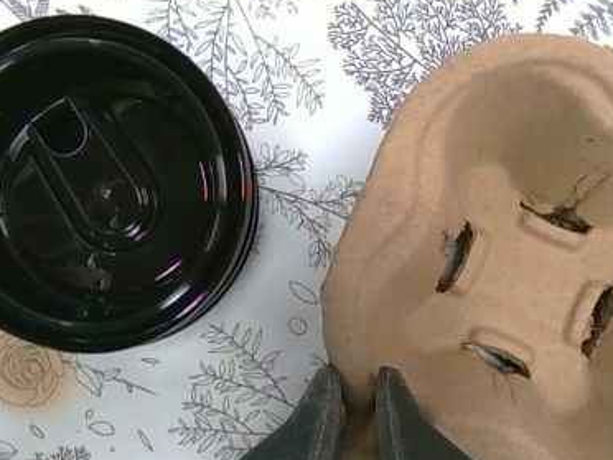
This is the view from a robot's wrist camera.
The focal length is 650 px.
- How far must the arm move sideways so the gripper is aligned with the black lid, in centimetres? A rough figure will do.
- 8 centimetres to the left.
- How much reach is still needed along the approach axis to get level with the black lid, in centimetres? A rough figure will do.
- I'd say 6 centimetres.
